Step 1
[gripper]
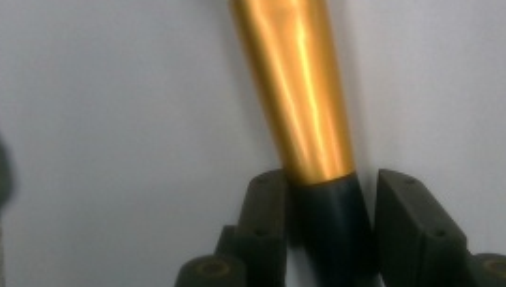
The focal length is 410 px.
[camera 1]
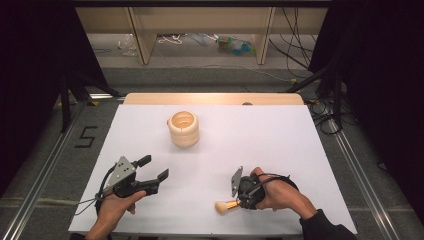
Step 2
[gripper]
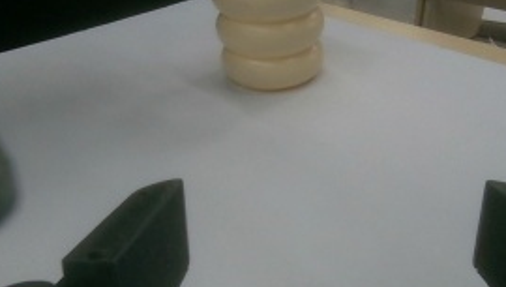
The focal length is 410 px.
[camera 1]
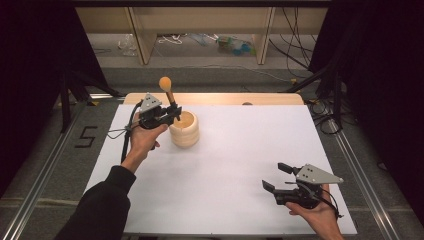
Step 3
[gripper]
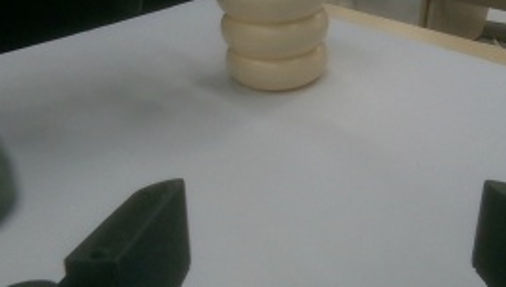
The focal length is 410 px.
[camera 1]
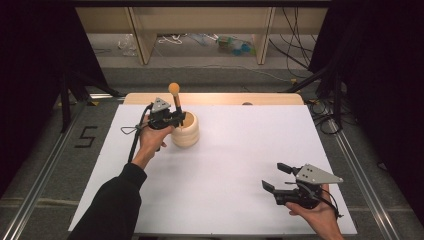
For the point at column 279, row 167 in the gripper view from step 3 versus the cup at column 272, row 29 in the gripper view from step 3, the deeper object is the cup at column 272, row 29 in the gripper view from step 3.
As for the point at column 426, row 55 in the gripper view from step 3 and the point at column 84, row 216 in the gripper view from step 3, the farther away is the point at column 426, row 55 in the gripper view from step 3.
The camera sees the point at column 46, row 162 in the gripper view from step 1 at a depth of 12.4 cm.
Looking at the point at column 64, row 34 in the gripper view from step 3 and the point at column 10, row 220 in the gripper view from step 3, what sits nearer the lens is the point at column 10, row 220 in the gripper view from step 3.
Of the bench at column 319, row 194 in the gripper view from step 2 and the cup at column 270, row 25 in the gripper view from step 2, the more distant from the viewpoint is the cup.
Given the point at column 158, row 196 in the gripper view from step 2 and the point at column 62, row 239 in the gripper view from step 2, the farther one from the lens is the point at column 62, row 239 in the gripper view from step 2.
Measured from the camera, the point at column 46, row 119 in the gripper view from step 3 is 39.4 cm away.
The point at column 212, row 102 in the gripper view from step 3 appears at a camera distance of 39.3 cm.
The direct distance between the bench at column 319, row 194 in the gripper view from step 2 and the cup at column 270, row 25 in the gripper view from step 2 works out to 16.4 cm.
